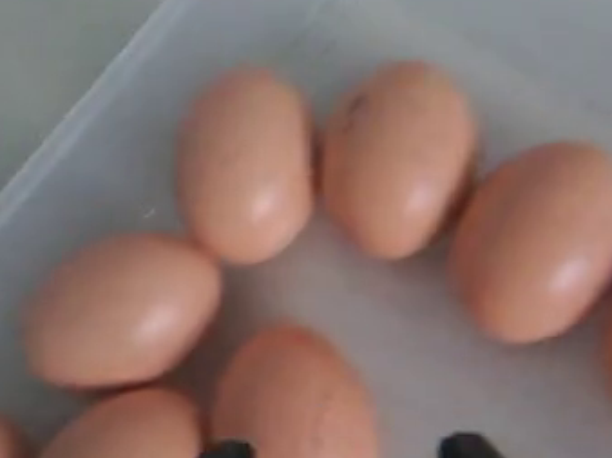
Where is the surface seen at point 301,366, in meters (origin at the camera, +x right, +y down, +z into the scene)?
(-0.001, 0.035, 0.223)

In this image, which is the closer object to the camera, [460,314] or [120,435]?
[120,435]

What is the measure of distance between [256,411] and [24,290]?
108 mm

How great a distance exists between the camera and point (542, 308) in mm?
217

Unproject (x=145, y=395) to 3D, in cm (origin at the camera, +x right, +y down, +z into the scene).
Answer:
(-4.2, 4.4, 23.5)

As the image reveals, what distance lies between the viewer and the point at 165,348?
0.237 metres

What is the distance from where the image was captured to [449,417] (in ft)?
0.841

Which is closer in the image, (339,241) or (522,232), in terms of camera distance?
(522,232)

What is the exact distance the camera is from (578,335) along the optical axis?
25.7 cm

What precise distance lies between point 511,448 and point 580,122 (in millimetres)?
102

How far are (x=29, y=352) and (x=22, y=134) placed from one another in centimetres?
9.5

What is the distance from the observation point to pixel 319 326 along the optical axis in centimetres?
27.0

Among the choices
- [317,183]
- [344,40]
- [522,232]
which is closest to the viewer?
[522,232]

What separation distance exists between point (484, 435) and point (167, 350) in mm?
93

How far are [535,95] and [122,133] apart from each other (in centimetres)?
13.5

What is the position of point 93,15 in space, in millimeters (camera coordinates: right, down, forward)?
(-74, -74, 318)

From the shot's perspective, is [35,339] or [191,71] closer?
[35,339]

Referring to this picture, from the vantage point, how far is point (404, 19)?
0.974 feet

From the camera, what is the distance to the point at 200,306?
0.242 meters

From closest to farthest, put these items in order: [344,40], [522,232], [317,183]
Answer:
[522,232] → [317,183] → [344,40]

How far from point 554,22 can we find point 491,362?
0.370 ft

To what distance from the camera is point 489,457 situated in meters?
0.107

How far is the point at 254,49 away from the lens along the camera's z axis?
302 mm
